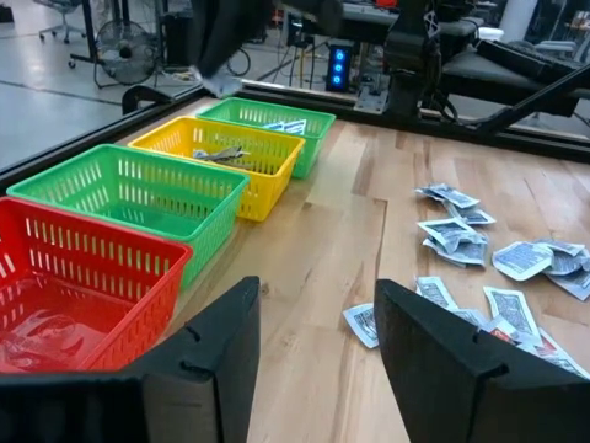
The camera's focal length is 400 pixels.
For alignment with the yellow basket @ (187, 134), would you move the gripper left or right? For the yellow basket @ (187, 134), it's left.
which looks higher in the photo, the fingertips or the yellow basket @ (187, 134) The yellow basket @ (187, 134) is higher in the photo.
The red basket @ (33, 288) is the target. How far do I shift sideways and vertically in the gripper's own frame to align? You'd move 19.3 centimetres left and 8.6 centimetres down.
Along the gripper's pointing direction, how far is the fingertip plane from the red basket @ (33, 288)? It's 15.7 centimetres.
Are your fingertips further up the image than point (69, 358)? Yes.
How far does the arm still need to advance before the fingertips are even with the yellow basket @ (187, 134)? Roughly 39.3 centimetres ahead of the tips.
